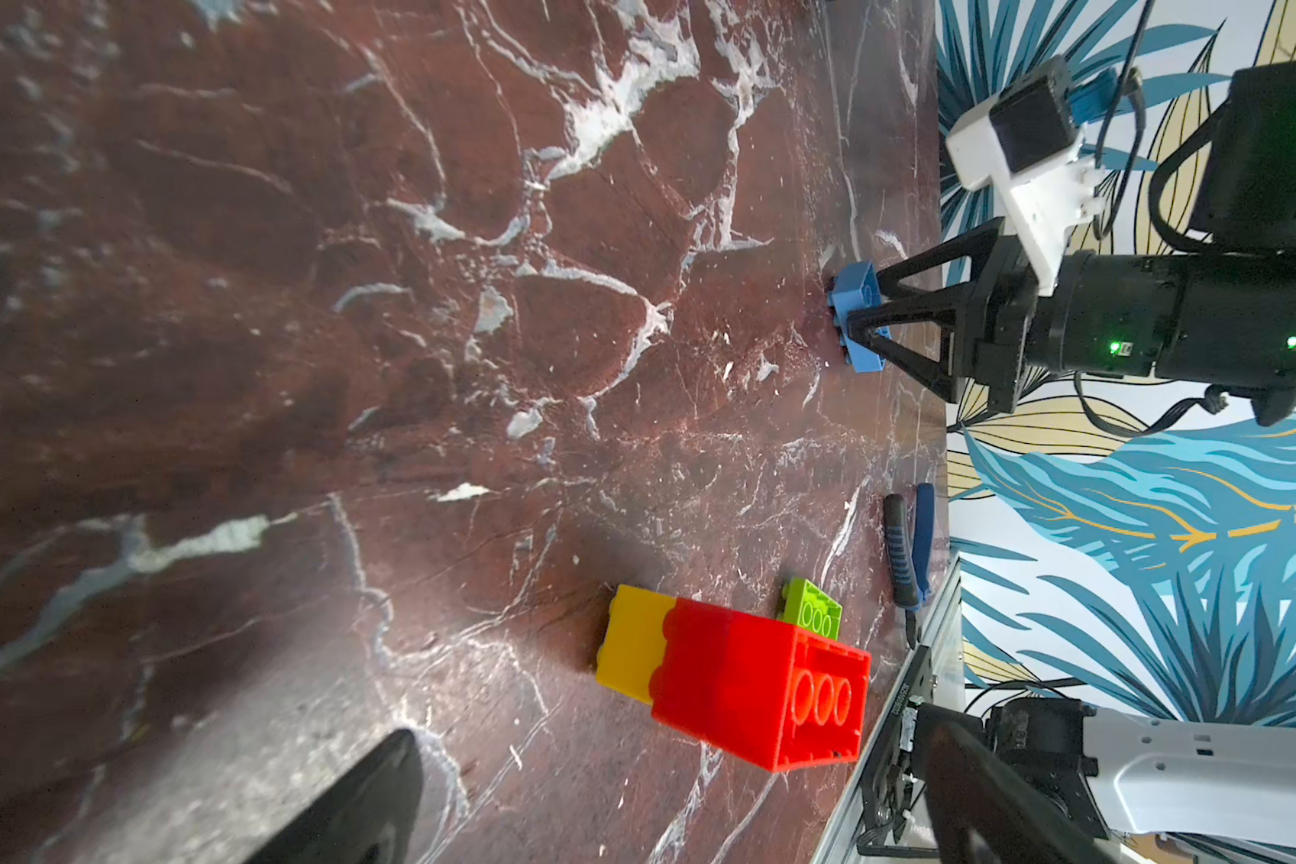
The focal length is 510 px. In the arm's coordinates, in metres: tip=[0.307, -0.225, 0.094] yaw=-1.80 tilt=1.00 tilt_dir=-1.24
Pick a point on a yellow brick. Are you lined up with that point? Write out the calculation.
Yellow brick: at (631, 654)
Going straight down, the gripper lands at: (451, 653)
Error right in the picture ≈ 0.051 m
Error up in the picture ≈ -0.010 m
Picture right, in the arm's axes = (cos(yaw), sin(yaw)) = (cos(-1.80), sin(-1.80)) = (-0.227, -0.974)
Picture up, in the arm's axes = (-sin(yaw), cos(yaw)) = (0.974, -0.227)
Move = error right × picture right + error up × picture up = 0.051 × (-0.227, -0.974) + (-0.010) × (0.974, -0.227) = (-0.021, -0.047) m
Goal = tip + move = (0.307, -0.225) + (-0.021, -0.047) = (0.286, -0.272) m
Length of the move = √((-0.021)² + (-0.047)²) = 0.051 m
Lined up (within 0.02 m)? 0.051 ≥ 0.02, so no
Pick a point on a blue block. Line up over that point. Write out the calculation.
Blue block: at (855, 284)
Going straight down, the gripper lands at: (451, 653)
Error right in the picture ≈ 0.258 m
Error up in the picture ≈ 0.153 m
Picture right, in the arm's axes = (cos(yaw), sin(yaw)) = (cos(-1.80), sin(-1.80)) = (-0.227, -0.974)
Picture up, in the arm's axes = (-sin(yaw), cos(yaw)) = (0.974, -0.227)
Move = error right × picture right + error up × picture up = 0.258 × (-0.227, -0.974) + 0.153 × (0.974, -0.227) = (0.090, -0.286) m
Goal = tip + move = (0.307, -0.225) + (0.090, -0.286) = (0.397, -0.511) m
Length of the move = √(0.090² + (-0.286)²) = 0.300 m
Lined up to begin with (within 0.02 m)? 0.300 ≥ 0.02, so no
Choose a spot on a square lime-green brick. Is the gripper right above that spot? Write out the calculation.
Square lime-green brick: at (809, 609)
Going straight down, the gripper lands at: (451, 653)
Error right in the picture ≈ 0.211 m
Error up in the picture ≈ -0.034 m, ignoring height (the point only appears above the landing spot because of the viewpoint)
Picture right, in the arm's axes = (cos(yaw), sin(yaw)) = (cos(-1.80), sin(-1.80)) = (-0.227, -0.974)
Picture up, in the arm's axes = (-sin(yaw), cos(yaw)) = (0.974, -0.227)
Move = error right × picture right + error up × picture up = 0.211 × (-0.227, -0.974) + (-0.034) × (0.974, -0.227) = (-0.081, -0.198) m
Goal = tip + move = (0.307, -0.225) + (-0.081, -0.198) = (0.226, -0.423) m
Length of the move = √((-0.081)² + (-0.198)²) = 0.214 m
Lined up (within 0.02 m)? 0.214 ≥ 0.02, so no
